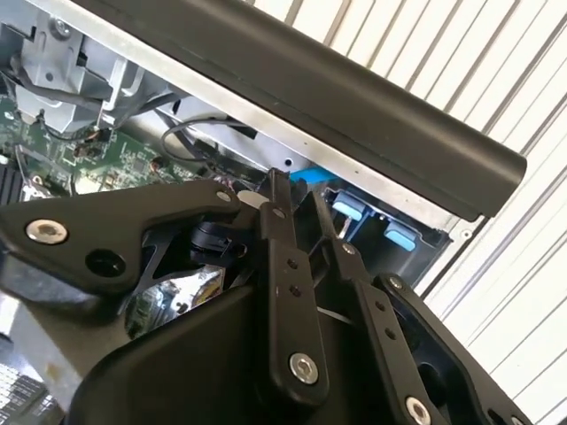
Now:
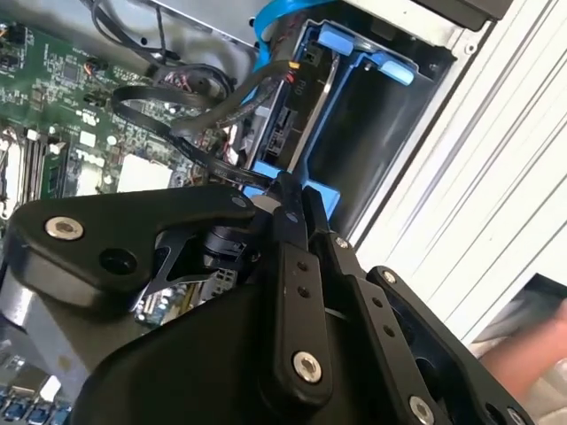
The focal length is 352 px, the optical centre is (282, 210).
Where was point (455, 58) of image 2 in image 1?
[452, 240]
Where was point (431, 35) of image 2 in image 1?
[430, 220]
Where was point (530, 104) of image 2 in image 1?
[561, 240]
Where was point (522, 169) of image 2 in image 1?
[553, 301]
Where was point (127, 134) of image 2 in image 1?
hidden
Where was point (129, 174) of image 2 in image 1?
hidden
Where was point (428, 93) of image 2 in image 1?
[431, 256]
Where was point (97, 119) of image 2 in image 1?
hidden
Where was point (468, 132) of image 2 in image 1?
[495, 257]
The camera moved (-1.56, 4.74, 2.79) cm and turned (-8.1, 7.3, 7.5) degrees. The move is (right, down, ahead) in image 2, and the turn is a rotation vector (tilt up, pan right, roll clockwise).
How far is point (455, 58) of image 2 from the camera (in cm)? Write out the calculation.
Match in image 1: (452, 240)
Lens distortion: small
With the camera's turn undone = (452, 240) rotated by (8.1, -7.3, -7.5) degrees = (399, 171)
Shift in y = 171 − 58 = 113 px
Pixels from centre = 171 − 210 = -39 px
Depth = (focal length × move down − pixels from centre × move ahead) ÷ shift = (352 × 4.74 − (-39) × 2.79) ÷ 113 = (1668.48 − (-108.81)) ÷ 113 = 1777.29 ÷ 113 = 15.7 cm
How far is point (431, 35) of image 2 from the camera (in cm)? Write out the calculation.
Match in image 1: (430, 220)
Lens distortion: small
With the camera's turn undone = (430, 220) rotated by (8.1, -7.3, -7.5) degrees = (378, 155)
Shift in y = 155 − 35 = 120 px
Pixels from centre = 155 − 210 = -55 px
Depth = (focal length × move down − pixels from centre × move ahead) ÷ shift = (352 × 4.74 − (-55) × 2.79) ÷ 120 = (1668.48 − (-153.45)) ÷ 120 = 1821.93 ÷ 120 = 15.2 cm
